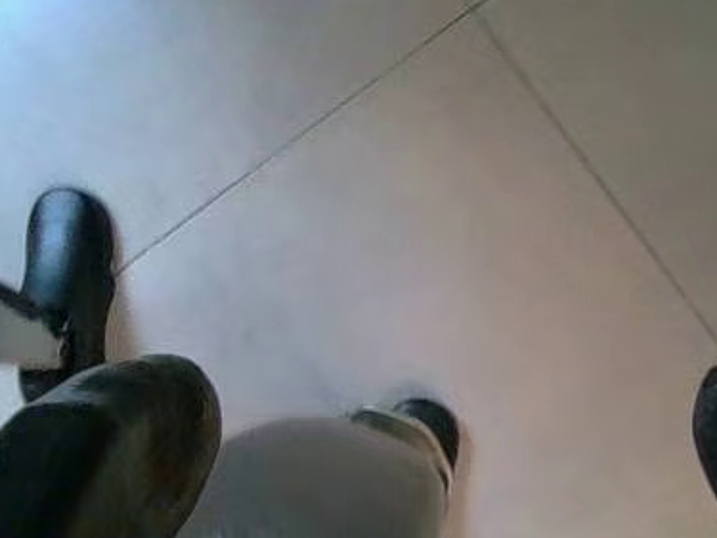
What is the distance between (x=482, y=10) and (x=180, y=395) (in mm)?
565

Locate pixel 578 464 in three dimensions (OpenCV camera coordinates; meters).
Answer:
(0.169, 0.150, 0.574)

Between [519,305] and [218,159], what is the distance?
0.265 meters

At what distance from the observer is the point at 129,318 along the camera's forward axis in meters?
0.641

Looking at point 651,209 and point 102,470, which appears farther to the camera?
point 651,209

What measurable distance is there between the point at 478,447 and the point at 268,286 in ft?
0.680

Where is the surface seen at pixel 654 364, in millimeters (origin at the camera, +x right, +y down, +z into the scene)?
(225, 72, 565)

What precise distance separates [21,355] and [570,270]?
410mm

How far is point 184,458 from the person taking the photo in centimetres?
9.4

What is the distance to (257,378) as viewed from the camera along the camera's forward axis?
0.627 meters

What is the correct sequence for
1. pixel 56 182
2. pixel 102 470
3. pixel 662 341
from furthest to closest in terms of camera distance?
pixel 56 182 → pixel 662 341 → pixel 102 470

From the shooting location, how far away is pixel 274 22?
631 mm

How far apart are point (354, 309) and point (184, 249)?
0.145 m

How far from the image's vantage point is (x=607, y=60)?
1.923ft

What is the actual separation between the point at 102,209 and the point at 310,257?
0.177 m

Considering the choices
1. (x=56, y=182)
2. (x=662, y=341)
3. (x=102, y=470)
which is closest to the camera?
(x=102, y=470)

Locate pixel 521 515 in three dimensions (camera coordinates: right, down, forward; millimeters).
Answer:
(126, 192, 582)

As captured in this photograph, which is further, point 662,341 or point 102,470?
point 662,341

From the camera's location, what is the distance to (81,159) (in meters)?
0.658

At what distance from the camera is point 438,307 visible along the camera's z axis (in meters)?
0.596

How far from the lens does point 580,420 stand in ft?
1.886

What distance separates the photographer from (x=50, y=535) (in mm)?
64
